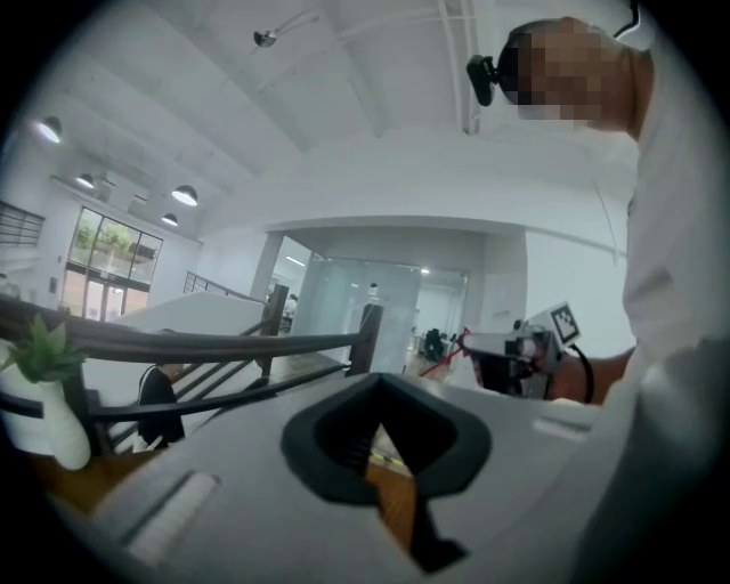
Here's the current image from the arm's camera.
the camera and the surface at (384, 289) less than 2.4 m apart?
No.
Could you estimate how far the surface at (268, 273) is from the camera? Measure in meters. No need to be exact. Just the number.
3.04
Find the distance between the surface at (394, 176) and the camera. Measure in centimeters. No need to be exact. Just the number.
173
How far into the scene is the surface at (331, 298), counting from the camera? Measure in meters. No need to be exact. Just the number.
4.26
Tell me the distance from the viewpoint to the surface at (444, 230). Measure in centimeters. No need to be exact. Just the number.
339
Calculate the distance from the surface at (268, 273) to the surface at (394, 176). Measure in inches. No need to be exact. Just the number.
110
